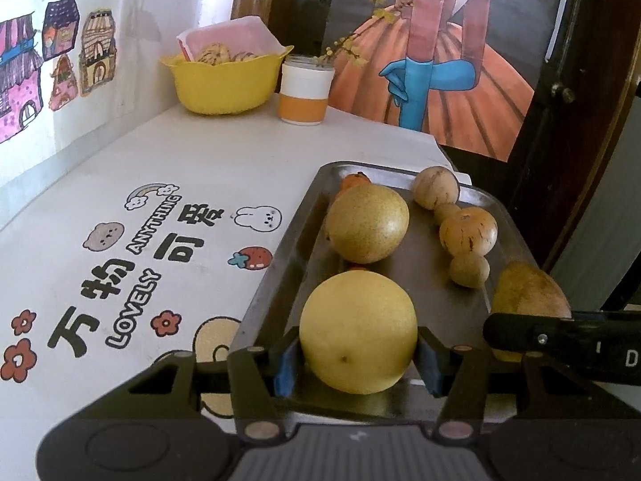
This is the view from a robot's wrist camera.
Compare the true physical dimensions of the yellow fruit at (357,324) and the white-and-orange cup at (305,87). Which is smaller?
The yellow fruit

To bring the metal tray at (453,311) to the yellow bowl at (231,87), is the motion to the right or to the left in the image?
Left

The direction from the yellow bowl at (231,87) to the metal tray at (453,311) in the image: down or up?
Down

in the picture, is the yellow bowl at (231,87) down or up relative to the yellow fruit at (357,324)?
Up

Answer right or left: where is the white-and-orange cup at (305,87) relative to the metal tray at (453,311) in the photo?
Left

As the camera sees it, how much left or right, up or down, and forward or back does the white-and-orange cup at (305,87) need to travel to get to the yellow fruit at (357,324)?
77 millimetres right, 274 millimetres down, 319 millimetres back

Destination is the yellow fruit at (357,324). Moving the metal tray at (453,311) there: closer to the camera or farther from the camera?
Closer

